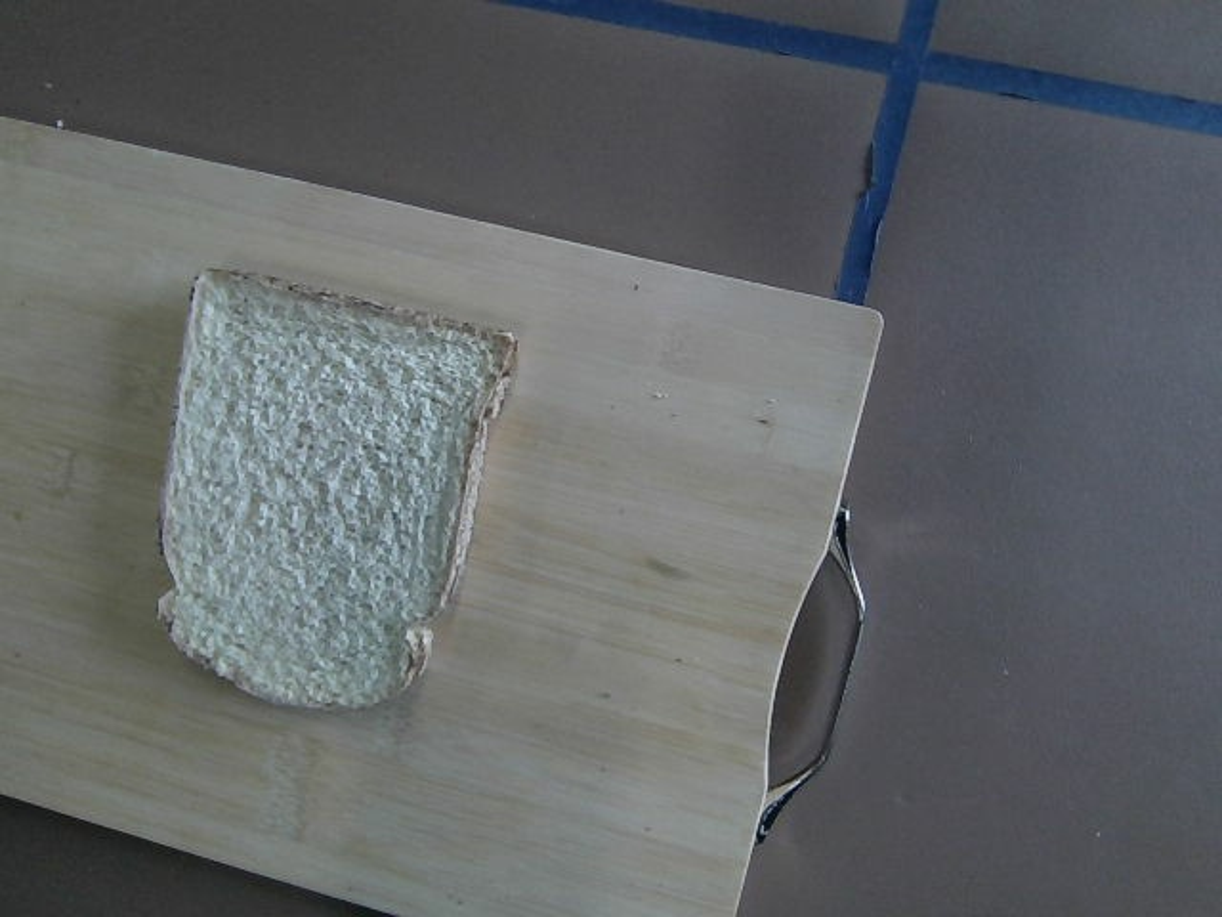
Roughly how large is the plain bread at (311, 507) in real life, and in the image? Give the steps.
True span ≈ 14.3 cm
Edges: (267, 699), (359, 301)
Apparent span = sqrt((359 - 267)^2 + (699 - 301)^2) = 408 px
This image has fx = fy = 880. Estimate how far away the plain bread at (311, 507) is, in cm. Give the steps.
Depth = focal length * true span / apparent span = 880 * 14.3 / 408 = 30.8 cm
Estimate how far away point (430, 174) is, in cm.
31.7
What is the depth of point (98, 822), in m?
0.324
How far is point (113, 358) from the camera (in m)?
0.319
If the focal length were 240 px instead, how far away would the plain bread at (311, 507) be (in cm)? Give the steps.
Depth = focal length * true span / apparent span = 240 * 14.3 / 408 = 8.4 cm
